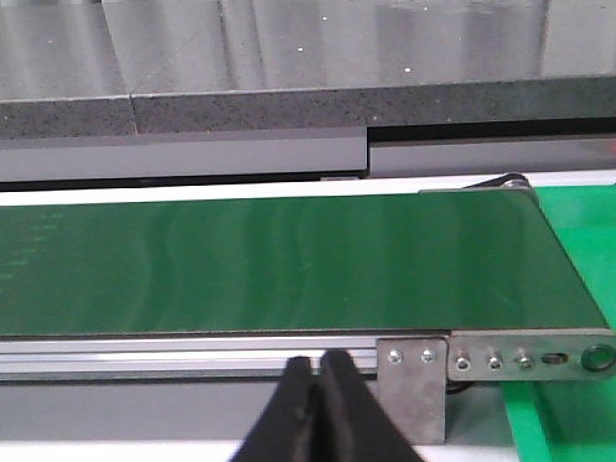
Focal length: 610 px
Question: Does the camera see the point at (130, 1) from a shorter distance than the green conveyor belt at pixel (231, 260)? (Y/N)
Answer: N

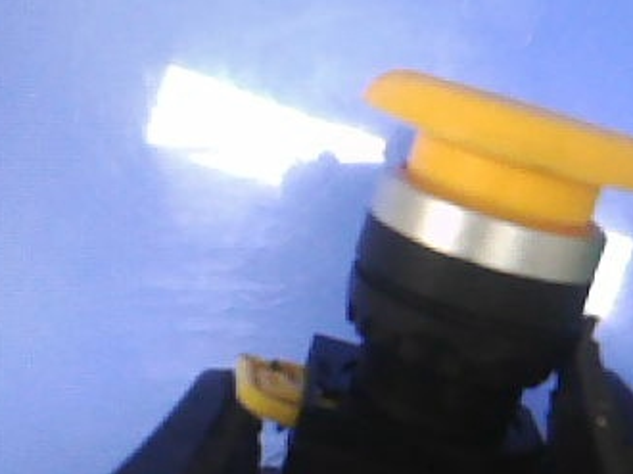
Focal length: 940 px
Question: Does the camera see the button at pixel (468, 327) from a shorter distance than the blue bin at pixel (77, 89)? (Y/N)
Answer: Y

